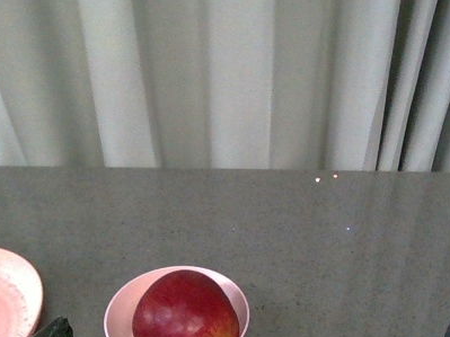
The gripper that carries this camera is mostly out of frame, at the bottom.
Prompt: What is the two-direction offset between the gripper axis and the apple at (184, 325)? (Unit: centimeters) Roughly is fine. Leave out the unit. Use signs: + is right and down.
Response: -4, 17

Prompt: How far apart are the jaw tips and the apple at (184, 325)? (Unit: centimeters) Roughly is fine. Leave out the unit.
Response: 25

